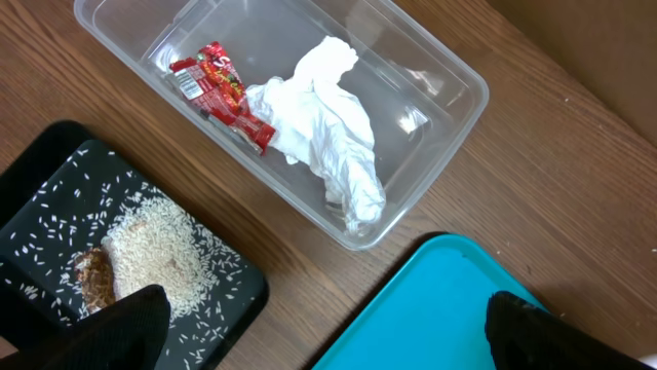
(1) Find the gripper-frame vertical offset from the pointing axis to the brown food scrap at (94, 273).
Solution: down: 147 millimetres
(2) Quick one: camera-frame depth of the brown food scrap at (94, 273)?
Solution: 324 millimetres
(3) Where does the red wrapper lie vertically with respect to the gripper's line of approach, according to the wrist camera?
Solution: up: 22 millimetres
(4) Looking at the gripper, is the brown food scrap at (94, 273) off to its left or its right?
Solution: left
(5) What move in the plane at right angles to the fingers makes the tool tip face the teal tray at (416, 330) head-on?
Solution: right: 95 millimetres, then down: 230 millimetres
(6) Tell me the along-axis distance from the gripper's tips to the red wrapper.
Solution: 293 millimetres
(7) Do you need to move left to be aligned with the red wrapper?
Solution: yes
